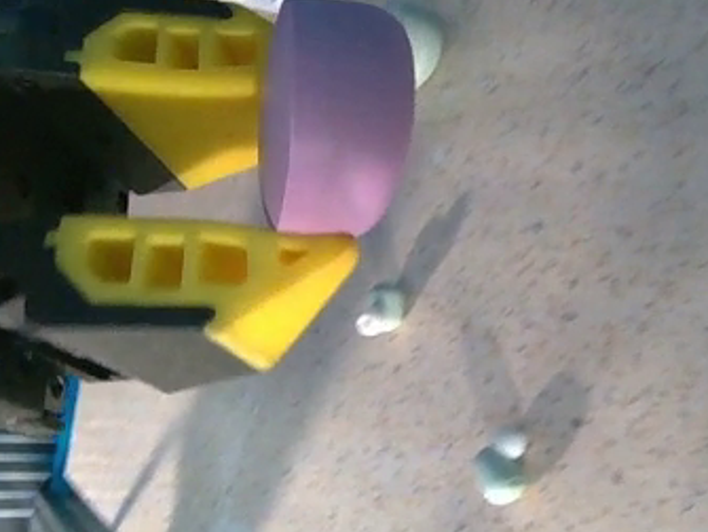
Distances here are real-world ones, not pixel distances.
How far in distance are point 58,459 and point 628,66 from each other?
0.689 metres

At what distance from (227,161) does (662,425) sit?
152 mm

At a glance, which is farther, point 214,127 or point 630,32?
point 630,32

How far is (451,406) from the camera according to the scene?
0.333 metres

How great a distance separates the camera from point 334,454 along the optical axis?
396mm

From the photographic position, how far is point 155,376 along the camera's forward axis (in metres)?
0.203

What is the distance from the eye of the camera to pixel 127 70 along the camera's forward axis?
0.191 metres

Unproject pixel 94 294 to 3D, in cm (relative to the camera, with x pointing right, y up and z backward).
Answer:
(-5.3, -0.6, -17.1)

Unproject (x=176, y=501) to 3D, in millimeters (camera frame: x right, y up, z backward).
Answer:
(-115, -154, -541)

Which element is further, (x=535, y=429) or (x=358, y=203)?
(x=535, y=429)

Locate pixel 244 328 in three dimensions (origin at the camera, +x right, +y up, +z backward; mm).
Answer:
(-23, -13, -177)

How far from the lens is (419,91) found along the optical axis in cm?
38.1

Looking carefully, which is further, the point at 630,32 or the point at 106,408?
the point at 106,408

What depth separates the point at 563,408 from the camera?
28.4 cm

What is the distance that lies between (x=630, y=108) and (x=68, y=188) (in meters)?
0.182

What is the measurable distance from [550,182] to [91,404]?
0.524m

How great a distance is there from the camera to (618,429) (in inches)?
10.37

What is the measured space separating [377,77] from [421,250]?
8.30 inches

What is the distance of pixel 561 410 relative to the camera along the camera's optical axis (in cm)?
28.5

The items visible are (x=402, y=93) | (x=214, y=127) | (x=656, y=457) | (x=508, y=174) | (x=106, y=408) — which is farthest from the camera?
(x=106, y=408)

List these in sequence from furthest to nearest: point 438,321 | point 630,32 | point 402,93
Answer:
point 438,321 → point 630,32 → point 402,93

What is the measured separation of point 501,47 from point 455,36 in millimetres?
33

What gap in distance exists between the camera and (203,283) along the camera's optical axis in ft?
0.575
